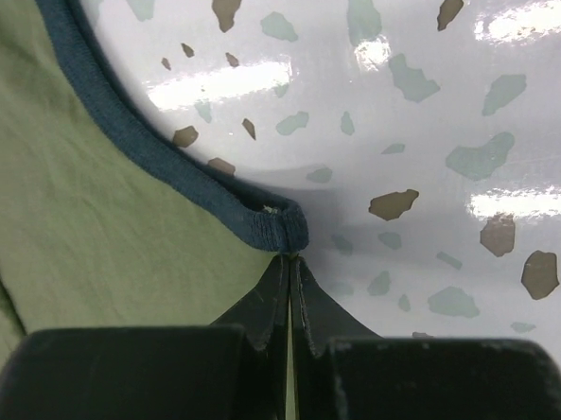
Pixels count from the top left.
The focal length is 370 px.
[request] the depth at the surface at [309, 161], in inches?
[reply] roughly 5.9 in
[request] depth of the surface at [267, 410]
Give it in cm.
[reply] roughly 6.3 cm
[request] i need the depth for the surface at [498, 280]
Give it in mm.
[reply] roughly 141 mm
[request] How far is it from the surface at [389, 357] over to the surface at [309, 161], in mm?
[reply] roughly 123 mm
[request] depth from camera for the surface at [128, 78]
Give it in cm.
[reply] roughly 16.4 cm
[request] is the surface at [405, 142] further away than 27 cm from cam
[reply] no
